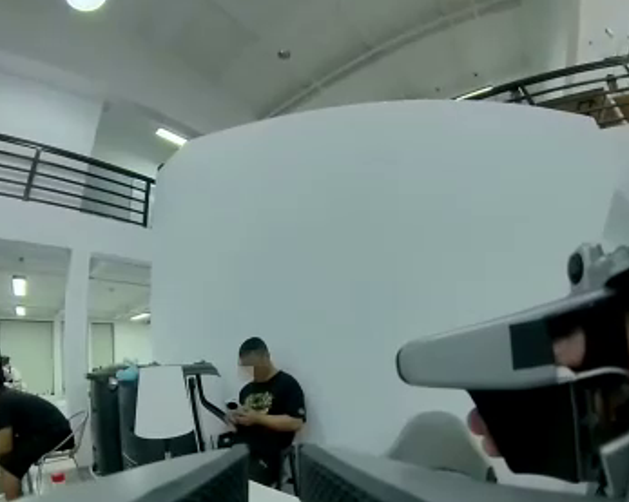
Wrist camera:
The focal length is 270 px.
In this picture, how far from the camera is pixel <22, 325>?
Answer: approximately 410.8 cm
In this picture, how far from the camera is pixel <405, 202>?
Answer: approximately 150.9 cm
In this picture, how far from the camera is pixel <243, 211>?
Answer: approximately 219.0 cm
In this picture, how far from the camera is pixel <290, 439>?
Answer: approximately 126.5 cm
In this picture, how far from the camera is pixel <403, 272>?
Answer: approximately 141.4 cm
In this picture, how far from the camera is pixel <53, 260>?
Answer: approximately 248.4 cm
